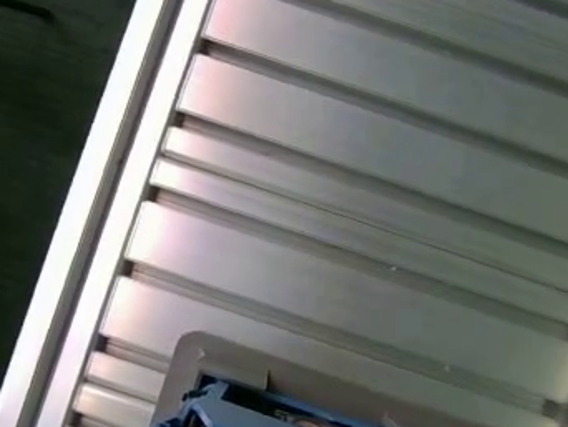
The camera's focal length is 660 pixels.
[request] Check if the point at x=47, y=145 is closer to camera than the point at x=188, y=268.
[reply] no
[request] I'm wondering how far the point at x=540, y=409 is from the point at x=67, y=173. Tell me briefly.
[reply] 99.5 centimeters or so.
[request] Does the gap between the lens and the point at x=115, y=223 exceed 22 centimeters?
[reply] yes
[request] From where the camera sits, does the point at x=543, y=274 lie nearer than the point at x=67, y=173?
[reply] yes
[request] Range to the point at x=540, y=409? Answer in a sentence.
[reply] That's 32.1 centimeters.
[request] What's the z-distance of the point at x=319, y=255 from the camera? Answer in a sentence.
[reply] The depth is 33.2 centimeters.
[request] Straight-line distance, the point at x=543, y=274 to the point at x=188, y=268? Tell me briefly.
[reply] About 18.0 centimeters apart.
